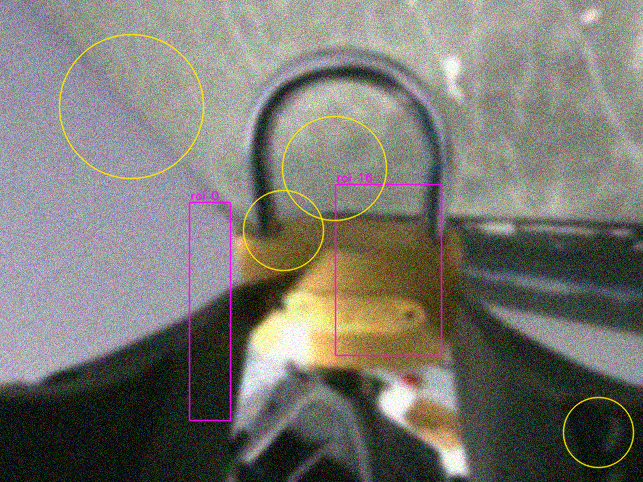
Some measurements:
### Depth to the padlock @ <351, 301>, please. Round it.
approximately 13 centimeters

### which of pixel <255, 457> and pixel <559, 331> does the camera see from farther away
pixel <559, 331>

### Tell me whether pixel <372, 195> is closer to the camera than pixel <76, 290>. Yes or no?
yes

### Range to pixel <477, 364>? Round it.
approximately 10 centimeters

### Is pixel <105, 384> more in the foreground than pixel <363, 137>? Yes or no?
yes

